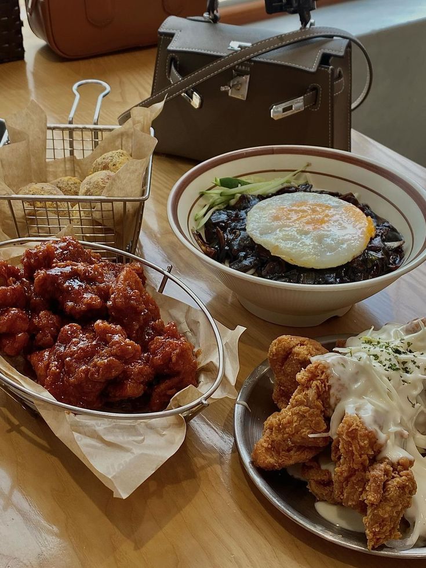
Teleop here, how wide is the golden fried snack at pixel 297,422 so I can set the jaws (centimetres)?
about 4.0 centimetres
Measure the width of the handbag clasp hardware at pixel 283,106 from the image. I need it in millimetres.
about 13 millimetres
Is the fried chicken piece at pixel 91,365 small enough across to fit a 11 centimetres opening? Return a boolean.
true
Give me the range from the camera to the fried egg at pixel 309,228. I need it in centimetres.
about 71.5 centimetres
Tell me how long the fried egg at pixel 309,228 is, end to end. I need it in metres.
about 0.104 metres
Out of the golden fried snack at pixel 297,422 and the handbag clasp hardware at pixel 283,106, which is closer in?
the golden fried snack
